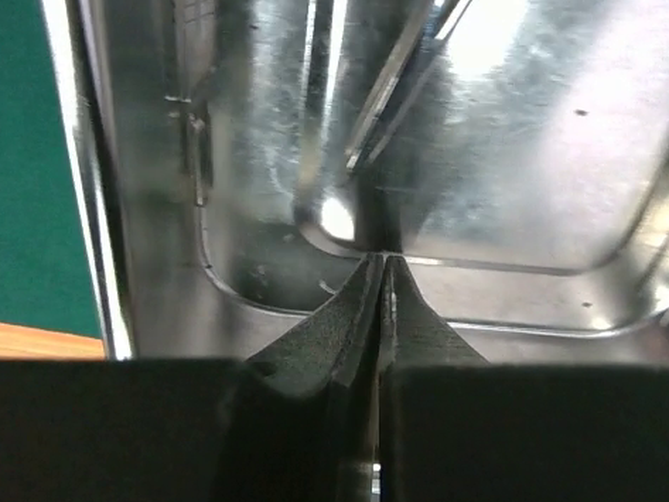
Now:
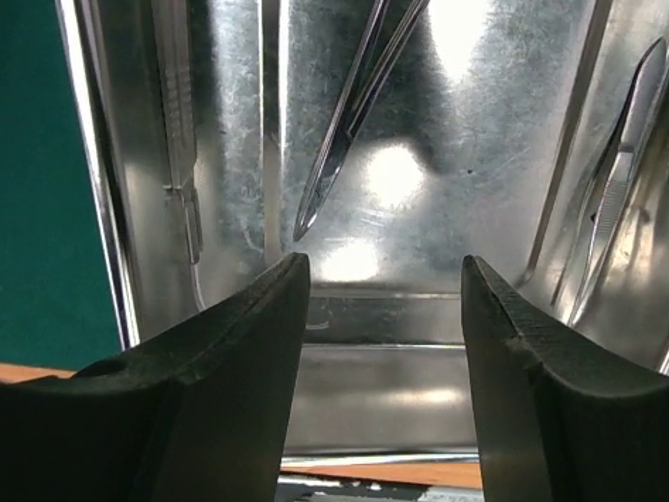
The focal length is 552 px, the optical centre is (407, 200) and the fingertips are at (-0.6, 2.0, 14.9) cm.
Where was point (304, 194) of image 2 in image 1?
[358, 125]
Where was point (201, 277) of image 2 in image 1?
[209, 225]
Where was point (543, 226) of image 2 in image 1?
[650, 197]
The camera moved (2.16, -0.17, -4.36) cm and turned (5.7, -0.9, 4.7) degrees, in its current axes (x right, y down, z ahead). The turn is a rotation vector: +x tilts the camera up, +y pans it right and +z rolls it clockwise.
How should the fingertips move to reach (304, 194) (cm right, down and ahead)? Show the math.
Match in image 1: (358, 125)
Lens distortion: small
Without the rotation = (358, 125) rotated by (-5.7, 0.9, -4.7) degrees = (363, 184)
Disparity in x = 363 - 304 = 59 px
Pixels from centre = 363 - 407 = -44 px
Depth = (focal length * move right - pixels from centre * move ahead) / disparity = (552 * 2.16 - (-44) * (-4.36)) / 59 = (1192.32 - 191.84) / 59 = 1000.48 / 59 = 17.0 cm
Right of the camera = (x - centre x) * depth / focal length = (304 - 407) * 17.0 / 552 = -3.2 cm
Down from the camera = (y - centre y) * depth / focal length = (194 - 200) * 17.0 / 552 = -0.2 cm
From the fingertips = (right, down, depth) - fingertips = (-3.2, -0.2, 17.0) - (-0.6, 2.0, 14.9) = (-2.6, -2.2, 2.1) cm
If I closed now, would that point be between the fingertips? no
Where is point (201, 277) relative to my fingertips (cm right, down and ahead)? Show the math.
Match in image 1: (209, 225)
Lens distortion: small
Without the rotation = (209, 225) rotated by (-5.7, 0.9, -4.7) degrees = (222, 296)
Disparity in x = 222 - 201 = 21 px
Pixels from centre = 222 - 407 = -185 px
Depth = (focal length * move right - pixels from centre * move ahead) / disparity = (552 * 2.16 - (-185) * (-4.36)) / 21 = (1192.32 - 806.6) / 21 = 385.72 / 21 = 18.4 cm
Right of the camera = (x - centre x) * depth / focal length = (201 - 407) * 18.4 / 552 = -6.9 cm
Down from the camera = (y - centre y) * depth / focal length = (277 - 200) * 18.4 / 552 = 2.6 cm
From the fingertips = (right, down, depth) - fingertips = (-6.9, 2.6, 18.4) - (-0.6, 2.0, 14.9) = (-6.3, 0.6, 3.5) cm
If I closed now, would that point be between the fingertips? no
